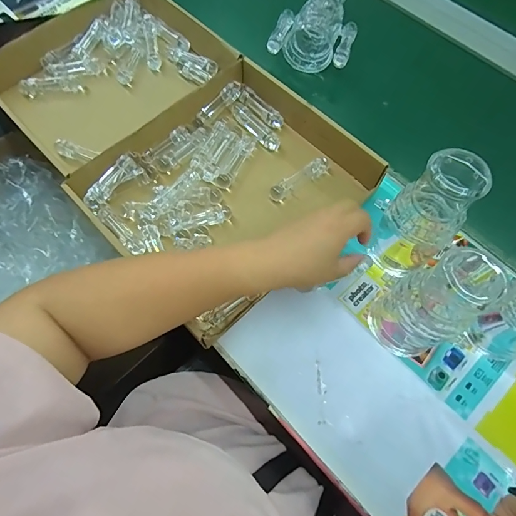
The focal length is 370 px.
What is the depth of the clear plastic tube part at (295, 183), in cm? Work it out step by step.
Opposite edges: (270, 199), (328, 161)
True span ~ 9.5 cm
Apparent span = sqrt((328 - 270)**2 + (199 - 161)**2) = 69 px
Depth = focal length * true span / apparent span = 370 * 9.5 / 69 = 50.9 cm
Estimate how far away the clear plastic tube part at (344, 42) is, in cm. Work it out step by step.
Opposite edges: (352, 21), (337, 68)
True span ~ 7.8 cm
Apparent span = sqrt((352 - 337)**2 + (68 - 21)**2) = 49 px
Depth = focal length * true span / apparent span = 370 * 7.8 / 49 = 58.9 cm
